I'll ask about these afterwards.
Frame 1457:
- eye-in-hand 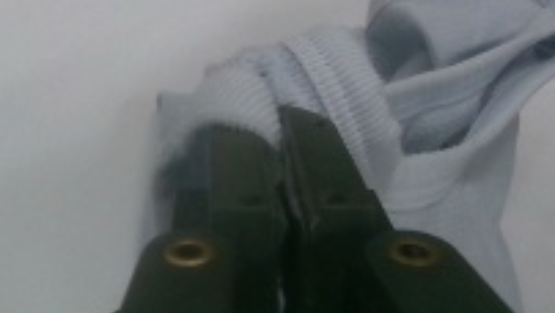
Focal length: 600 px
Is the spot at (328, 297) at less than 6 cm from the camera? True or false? false
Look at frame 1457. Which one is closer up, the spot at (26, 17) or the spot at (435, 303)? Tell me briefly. The spot at (435, 303) is the nearer one.
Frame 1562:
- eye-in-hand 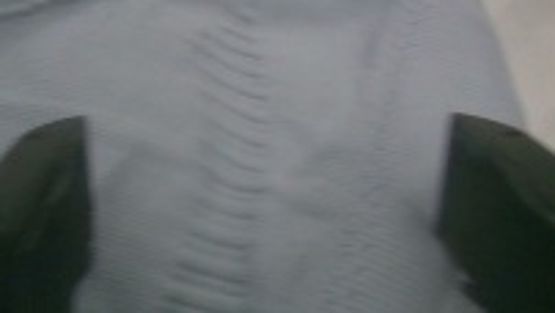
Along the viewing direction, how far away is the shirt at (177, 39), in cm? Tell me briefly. Roughly 15.1 cm from the viewpoint.
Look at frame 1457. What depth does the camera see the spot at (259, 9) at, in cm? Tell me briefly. It's roughly 41.7 cm from the lens.
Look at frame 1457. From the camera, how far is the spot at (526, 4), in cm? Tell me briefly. Around 24.4 cm.
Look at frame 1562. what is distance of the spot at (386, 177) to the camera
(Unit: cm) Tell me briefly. Close to 13.8 cm.
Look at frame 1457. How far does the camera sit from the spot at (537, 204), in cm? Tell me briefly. I'd estimate 40.4 cm.
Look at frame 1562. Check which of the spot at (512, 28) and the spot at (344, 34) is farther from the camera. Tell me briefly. It's the spot at (512, 28).
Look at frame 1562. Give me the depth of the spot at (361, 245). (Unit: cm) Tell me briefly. Around 12.5 cm.
